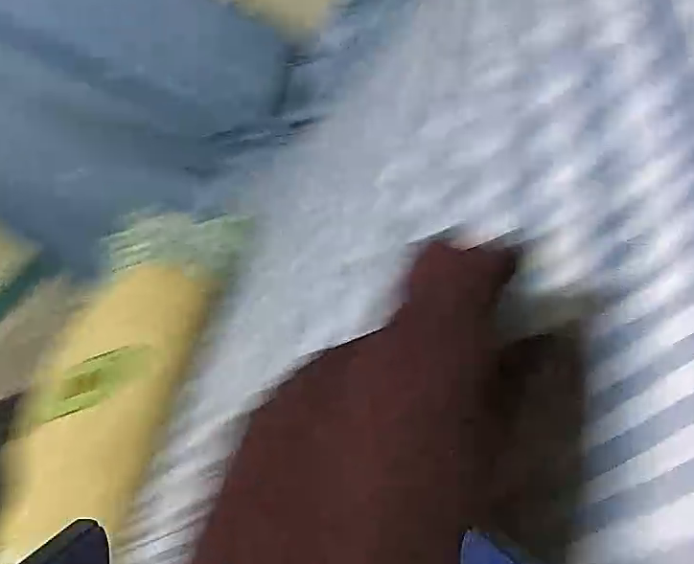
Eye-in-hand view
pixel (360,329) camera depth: 51.1 centimetres
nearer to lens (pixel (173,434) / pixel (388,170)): Pixel (388,170)
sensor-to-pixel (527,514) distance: 24.4 centimetres
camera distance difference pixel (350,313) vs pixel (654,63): 20.1 centimetres
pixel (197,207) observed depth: 168.5 centimetres
